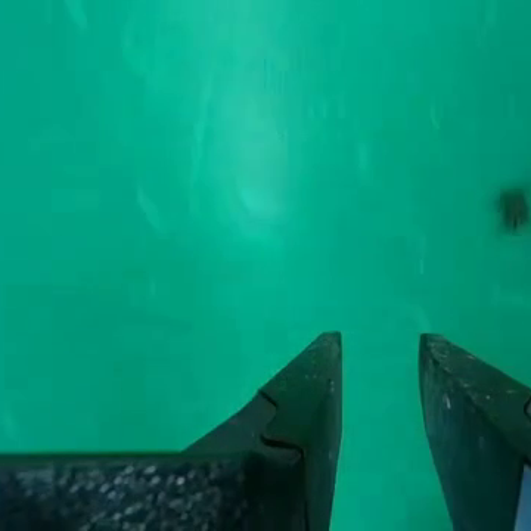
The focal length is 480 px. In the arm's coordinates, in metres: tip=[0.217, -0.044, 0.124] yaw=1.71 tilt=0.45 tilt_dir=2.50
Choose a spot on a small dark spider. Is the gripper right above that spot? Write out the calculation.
Small dark spider: pixel (514, 196)
Spot straight below the gripper: (275, 301)
Offset right in the picture ≈ 0.139 m
Offset up in the picture ≈ 0.056 m
Picture right, in the arm's axes = (cos(yaw), sin(yaw)) = (cos(1.71), sin(1.71)) = (-0.139, 0.990)
Picture up, in the arm's axes = (-sin(yaw), cos(yaw)) = (-0.990, -0.139)
Move = offset right * picture right + offset up * picture up = 0.139 * (-0.139, 0.990) + 0.056 * (-0.990, -0.139) = (-0.075, 0.130) m
New position = tip + move = (0.217, -0.044) + (-0.075, 0.130) = (0.142, 0.086) m
Length of the move = sqrt((-0.075)^2 + 0.130^2) = 0.150 m
Lined up (within 0.02 m)? 0.150 >= 0.02, so no
